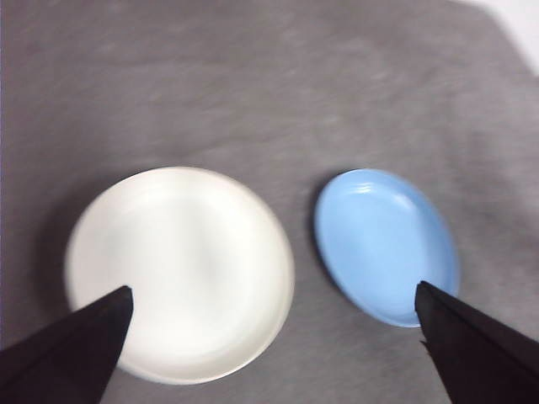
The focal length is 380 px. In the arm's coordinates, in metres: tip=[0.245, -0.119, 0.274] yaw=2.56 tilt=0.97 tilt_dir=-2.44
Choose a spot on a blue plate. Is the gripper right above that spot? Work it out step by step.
Blue plate: at (384, 239)
Spot straight below the gripper: (165, 384)
Gap right in the image ~ 0.251 m
Gap up in the image ~ 0.179 m
Image right, in the arm's axes = (cos(yaw), sin(yaw)) = (cos(2.56), sin(2.56)) = (-0.836, 0.549)
Image up, in the arm's axes = (-sin(yaw), cos(yaw)) = (-0.549, -0.836)
Move = gap right * image right + gap up * image up = 0.251 * (-0.836, 0.549) + 0.179 * (-0.549, -0.836) = (-0.308, -0.012) m
Target = tip + move = (0.245, -0.119) + (-0.308, -0.012) = (-0.063, -0.131) m
Distance to move = sqrt((-0.308)**2 + (-0.012)**2) = 0.308 m
Lined up (within 0.02 m)? 0.308 >= 0.02, so no
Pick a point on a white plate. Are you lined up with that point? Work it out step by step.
White plate: at (184, 235)
Spot straight below the gripper: (165, 384)
Gap right in the image ~ -0.002 m
Gap up in the image ~ 0.139 m
Image right, in the arm's axes = (cos(yaw), sin(yaw)) = (cos(2.56), sin(2.56)) = (-0.836, 0.549)
Image up, in the arm's axes = (-sin(yaw), cos(yaw)) = (-0.549, -0.836)
Move = gap right * image right + gap up * image up = -0.002 * (-0.836, 0.549) + 0.139 * (-0.549, -0.836) = (-0.075, -0.117) m
Target = tip + move = (0.245, -0.119) + (-0.075, -0.117) = (0.170, -0.236) m
Distance to move = sqrt((-0.075)**2 + (-0.117)**2) = 0.139 m
Lined up (within 0.02 m)? 0.139 >= 0.02, so no
